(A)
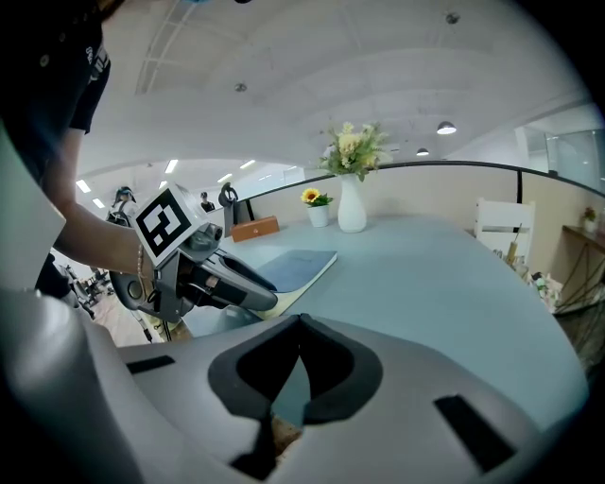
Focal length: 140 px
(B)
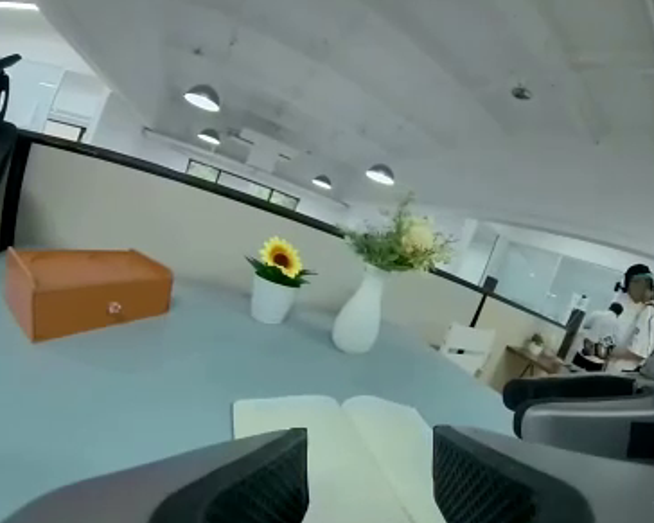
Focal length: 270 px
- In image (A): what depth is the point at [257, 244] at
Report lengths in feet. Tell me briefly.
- I'd estimate 1.9 feet.
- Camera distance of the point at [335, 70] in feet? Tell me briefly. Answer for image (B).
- The camera is 12.9 feet from the point at [335, 70].
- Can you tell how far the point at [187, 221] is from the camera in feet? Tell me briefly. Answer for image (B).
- 2.3 feet from the camera.
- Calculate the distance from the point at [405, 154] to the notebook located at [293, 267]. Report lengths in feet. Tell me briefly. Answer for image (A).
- Approximately 21.2 feet.
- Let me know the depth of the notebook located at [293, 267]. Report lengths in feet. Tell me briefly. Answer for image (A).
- About 1.0 feet.
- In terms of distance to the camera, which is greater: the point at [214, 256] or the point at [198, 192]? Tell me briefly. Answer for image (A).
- The point at [198, 192], it's more distant.
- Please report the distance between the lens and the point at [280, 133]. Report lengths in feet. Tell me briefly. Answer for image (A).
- 11.0 feet or so.
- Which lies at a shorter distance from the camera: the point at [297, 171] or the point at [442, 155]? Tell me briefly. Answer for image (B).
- Should be the point at [442, 155].
